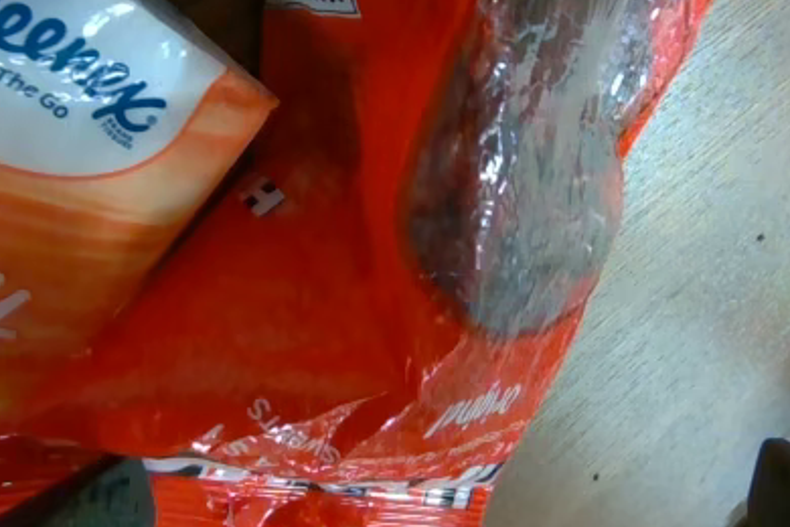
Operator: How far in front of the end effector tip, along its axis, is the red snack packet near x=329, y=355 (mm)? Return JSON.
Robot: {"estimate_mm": 9}
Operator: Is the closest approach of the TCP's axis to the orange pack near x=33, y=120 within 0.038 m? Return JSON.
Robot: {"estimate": false}
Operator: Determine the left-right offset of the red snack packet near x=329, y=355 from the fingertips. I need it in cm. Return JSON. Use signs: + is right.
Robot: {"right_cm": -1.8}
